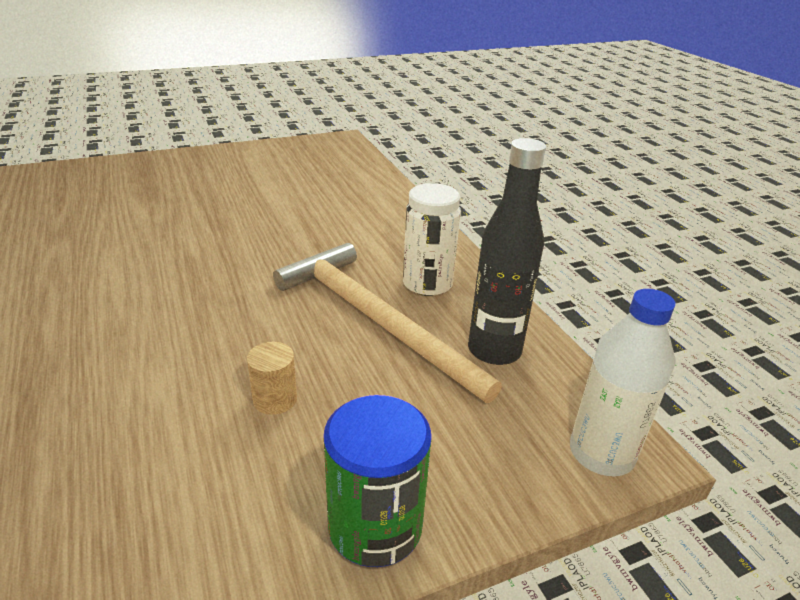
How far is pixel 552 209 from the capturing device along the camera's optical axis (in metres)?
2.721

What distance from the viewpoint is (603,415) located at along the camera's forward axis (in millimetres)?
492

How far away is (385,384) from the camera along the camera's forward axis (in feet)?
1.992

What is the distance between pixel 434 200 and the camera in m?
0.672

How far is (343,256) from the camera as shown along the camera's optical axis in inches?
30.33

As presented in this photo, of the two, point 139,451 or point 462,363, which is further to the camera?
point 462,363

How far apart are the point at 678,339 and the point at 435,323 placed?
1544 millimetres

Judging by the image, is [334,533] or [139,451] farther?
[139,451]

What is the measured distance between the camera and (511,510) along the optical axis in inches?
19.32

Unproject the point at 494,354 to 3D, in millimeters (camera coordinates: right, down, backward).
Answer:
(99, 57, -631)

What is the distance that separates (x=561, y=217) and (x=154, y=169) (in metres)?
1.997

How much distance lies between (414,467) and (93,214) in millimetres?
708

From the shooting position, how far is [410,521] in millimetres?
426

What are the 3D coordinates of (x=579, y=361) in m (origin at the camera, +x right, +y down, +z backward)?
(0.194, 0.066, -0.648)

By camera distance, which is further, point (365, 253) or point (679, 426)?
point (679, 426)

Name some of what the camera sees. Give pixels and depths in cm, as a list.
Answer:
- bottle [509, 261]: 56.6 cm
- hammer [387, 317]: 66.3 cm

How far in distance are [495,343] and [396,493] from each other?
0.858 ft

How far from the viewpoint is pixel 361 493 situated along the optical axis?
394 mm
